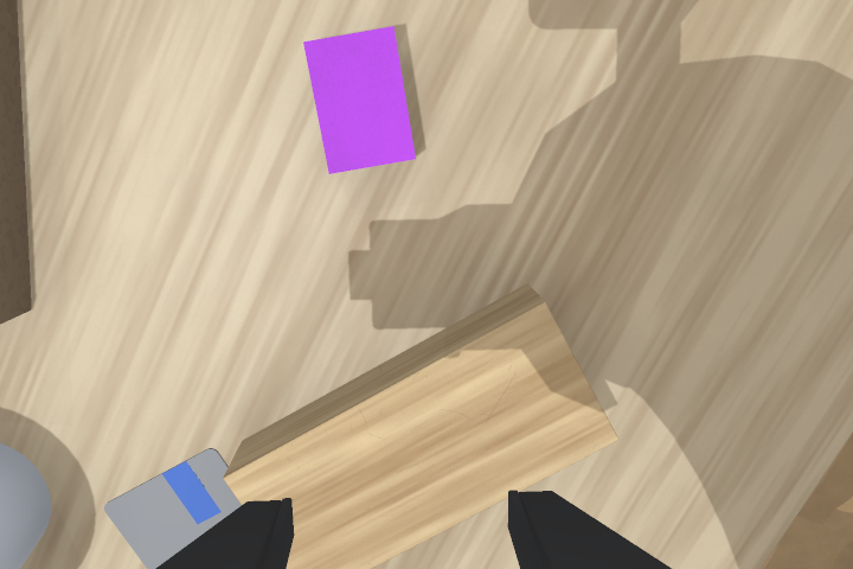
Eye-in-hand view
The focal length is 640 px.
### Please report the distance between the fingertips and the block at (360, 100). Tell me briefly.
Roughly 139 mm.

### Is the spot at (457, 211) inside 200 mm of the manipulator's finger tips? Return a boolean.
true

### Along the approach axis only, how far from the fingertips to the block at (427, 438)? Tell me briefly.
Around 102 mm forward.

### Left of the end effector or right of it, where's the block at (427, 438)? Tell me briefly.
My answer: right.

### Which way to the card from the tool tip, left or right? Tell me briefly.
Left!

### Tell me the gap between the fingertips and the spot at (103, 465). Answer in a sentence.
The gap is 188 mm.

